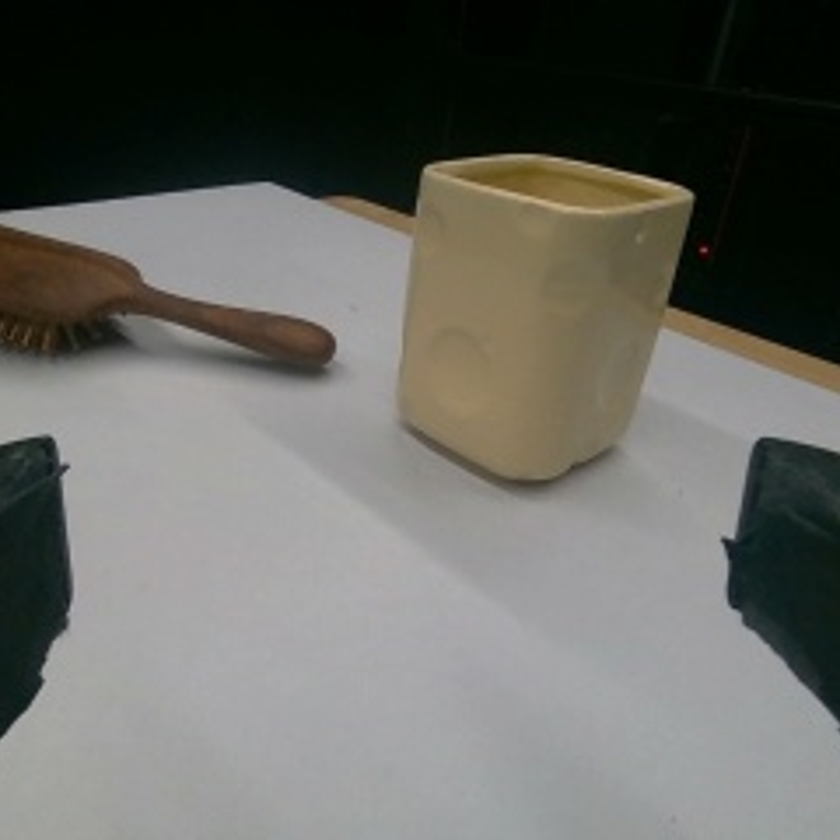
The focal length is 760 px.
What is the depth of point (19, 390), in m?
0.34
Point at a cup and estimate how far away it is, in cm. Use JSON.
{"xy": [551, 236], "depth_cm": 24.6}
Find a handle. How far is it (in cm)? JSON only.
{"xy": [281, 337], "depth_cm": 36.1}
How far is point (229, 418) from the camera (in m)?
0.33
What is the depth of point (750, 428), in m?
0.35
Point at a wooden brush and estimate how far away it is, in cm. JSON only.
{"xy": [12, 288], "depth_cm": 35.2}
